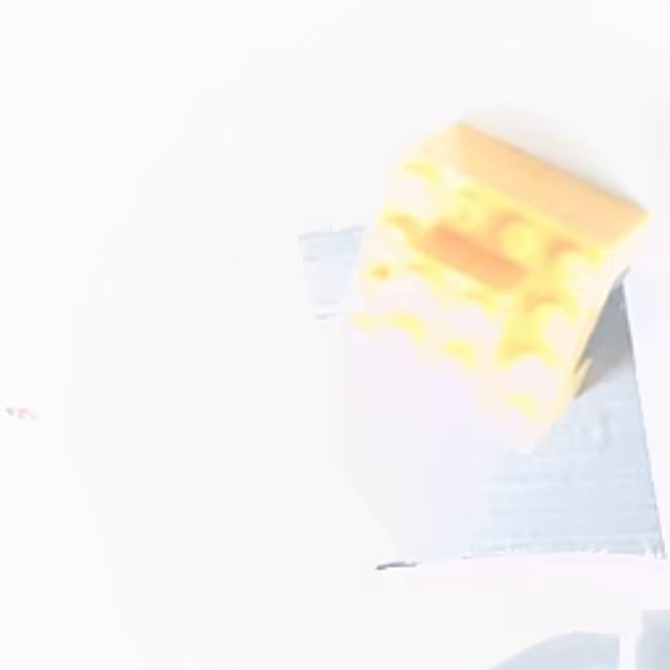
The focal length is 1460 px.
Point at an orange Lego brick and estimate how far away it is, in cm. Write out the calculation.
Pixel: (491, 257)
Edge pixels: (375, 227), (589, 329)
Apparent size = sqrt((589 - 375)^2 + (329 - 227)^2) = 237 px
Real size: about 3.2 cm
Depth = focal length * real size / apparent size = 1460 * 3.2 / 237 = 19.7 cm
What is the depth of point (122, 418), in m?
0.258
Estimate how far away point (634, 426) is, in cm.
21.9
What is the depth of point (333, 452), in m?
0.242
